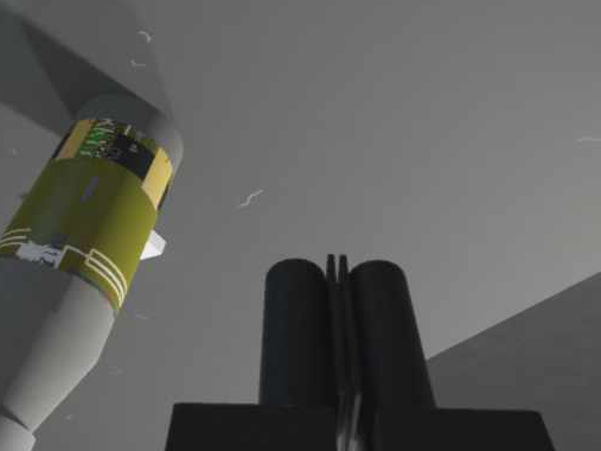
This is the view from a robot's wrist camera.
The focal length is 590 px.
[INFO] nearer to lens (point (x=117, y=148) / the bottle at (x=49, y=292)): The bottle at (x=49, y=292)
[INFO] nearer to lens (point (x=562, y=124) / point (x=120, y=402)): Point (x=562, y=124)
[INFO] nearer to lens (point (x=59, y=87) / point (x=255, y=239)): Point (x=59, y=87)
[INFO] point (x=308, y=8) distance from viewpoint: 18.9 centimetres
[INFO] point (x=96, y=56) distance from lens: 21.6 centimetres
